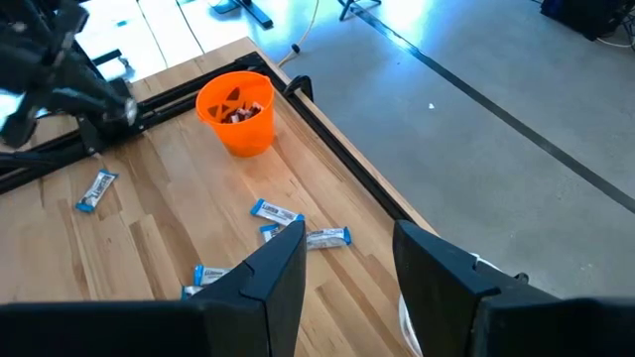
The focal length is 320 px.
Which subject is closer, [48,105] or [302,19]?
[48,105]

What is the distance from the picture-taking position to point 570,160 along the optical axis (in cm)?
167.4

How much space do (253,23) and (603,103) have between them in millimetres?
2438

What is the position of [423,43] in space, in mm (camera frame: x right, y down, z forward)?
(706, -965, 2282)

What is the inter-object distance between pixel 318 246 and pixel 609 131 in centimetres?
204.0

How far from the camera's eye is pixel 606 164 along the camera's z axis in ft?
5.405

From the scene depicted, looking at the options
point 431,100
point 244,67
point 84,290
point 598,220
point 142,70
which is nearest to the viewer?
point 84,290

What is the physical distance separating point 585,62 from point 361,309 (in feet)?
8.205

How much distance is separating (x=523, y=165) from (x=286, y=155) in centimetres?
149.7

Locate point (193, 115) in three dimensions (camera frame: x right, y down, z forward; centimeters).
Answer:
(-30.4, -14.7, 75.0)

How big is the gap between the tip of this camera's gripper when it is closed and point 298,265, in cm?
3.0

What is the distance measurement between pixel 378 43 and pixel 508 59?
0.882 metres

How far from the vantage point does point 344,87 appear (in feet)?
6.762

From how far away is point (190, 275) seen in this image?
538mm

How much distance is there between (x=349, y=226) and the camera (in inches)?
22.74

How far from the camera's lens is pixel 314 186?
2.056 ft

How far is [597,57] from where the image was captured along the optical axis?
212.0cm

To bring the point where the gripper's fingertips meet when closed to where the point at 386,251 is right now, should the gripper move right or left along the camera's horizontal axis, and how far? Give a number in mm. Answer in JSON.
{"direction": "right", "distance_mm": 96}

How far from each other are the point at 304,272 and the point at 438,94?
209.3 centimetres

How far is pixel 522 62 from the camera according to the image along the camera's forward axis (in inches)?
83.40

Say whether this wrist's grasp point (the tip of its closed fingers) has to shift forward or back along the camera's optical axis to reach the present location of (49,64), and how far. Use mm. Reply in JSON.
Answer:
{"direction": "forward", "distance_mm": 254}

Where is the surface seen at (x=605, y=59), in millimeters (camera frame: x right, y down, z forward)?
(1860, -790, 2104)

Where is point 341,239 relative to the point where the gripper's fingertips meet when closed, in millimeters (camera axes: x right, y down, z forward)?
(19, 85, 436)

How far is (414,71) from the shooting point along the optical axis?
211.6cm

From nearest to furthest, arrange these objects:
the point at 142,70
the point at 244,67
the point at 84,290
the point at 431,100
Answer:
1. the point at 84,290
2. the point at 244,67
3. the point at 431,100
4. the point at 142,70

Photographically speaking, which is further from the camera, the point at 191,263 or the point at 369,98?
the point at 369,98

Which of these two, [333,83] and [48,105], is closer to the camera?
[48,105]
